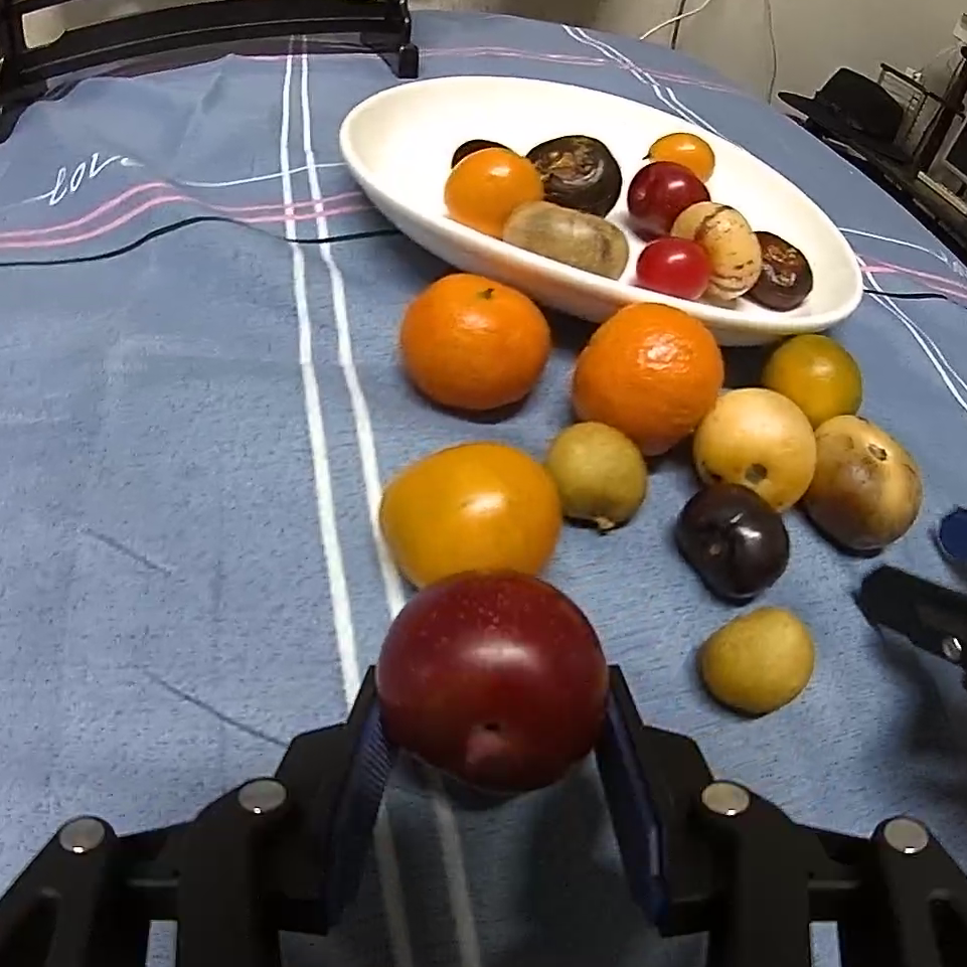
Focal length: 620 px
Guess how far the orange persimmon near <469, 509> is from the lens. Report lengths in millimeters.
128 millimeters
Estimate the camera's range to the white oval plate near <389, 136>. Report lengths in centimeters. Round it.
26 centimeters
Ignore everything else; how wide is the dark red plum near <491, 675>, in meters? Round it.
0.04 meters
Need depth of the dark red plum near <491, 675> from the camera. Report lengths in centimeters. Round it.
9 centimeters
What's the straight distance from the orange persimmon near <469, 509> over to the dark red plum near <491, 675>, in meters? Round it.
0.04 meters
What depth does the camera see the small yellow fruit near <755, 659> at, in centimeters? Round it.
13 centimeters
